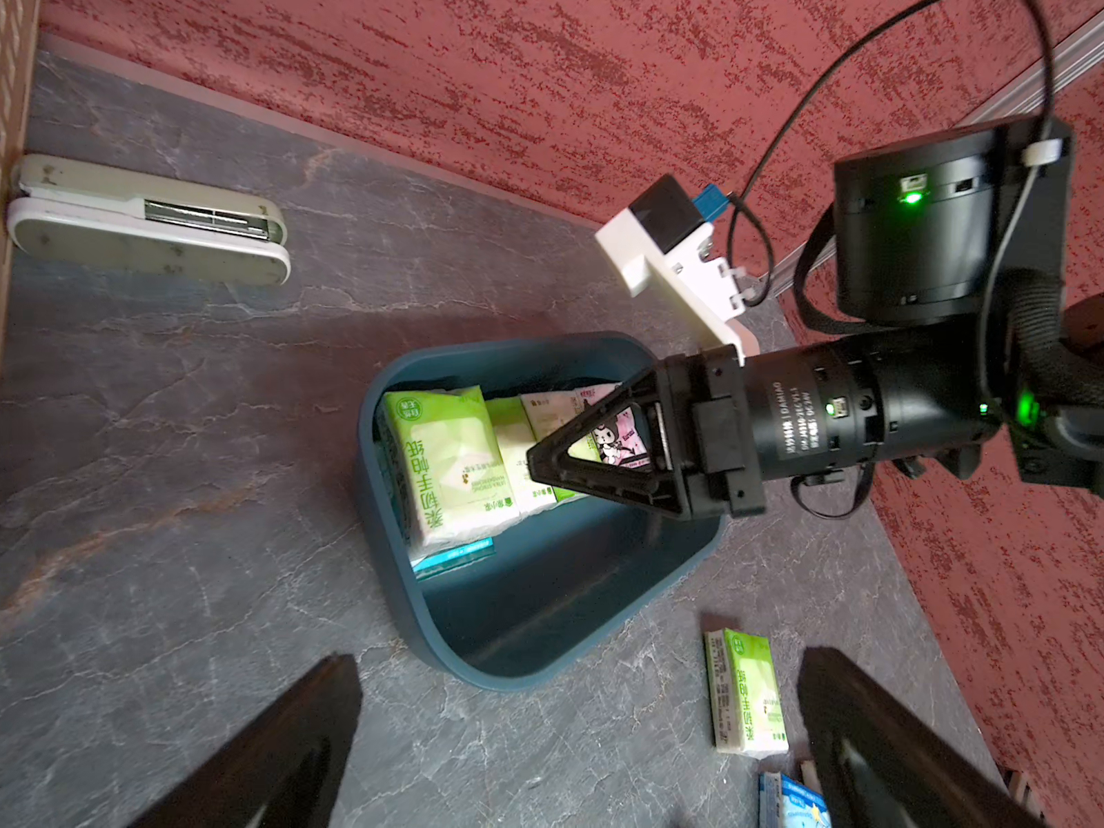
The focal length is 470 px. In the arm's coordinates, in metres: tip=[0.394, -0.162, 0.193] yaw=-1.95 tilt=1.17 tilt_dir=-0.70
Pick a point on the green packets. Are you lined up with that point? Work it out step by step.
Green packets: at (446, 464)
Spot straight below the gripper: (352, 715)
Error right in the picture ≈ 0.003 m
Error up in the picture ≈ 0.096 m
Picture right, in the arm's axes = (cos(yaw), sin(yaw)) = (cos(-1.95), sin(-1.95)) = (-0.370, -0.929)
Picture up, in the arm's axes = (-sin(yaw), cos(yaw)) = (0.929, -0.370)
Move = error right × picture right + error up × picture up = 0.003 × (-0.370, -0.929) + 0.096 × (0.929, -0.370) = (0.088, -0.038) m
New position = tip + move = (0.394, -0.162) + (0.088, -0.038) = (0.482, -0.200) m
Length of the move = √(0.088² + (-0.038)²) = 0.096 m
Lined up (within 0.02 m)? 0.096 ≥ 0.02, so no
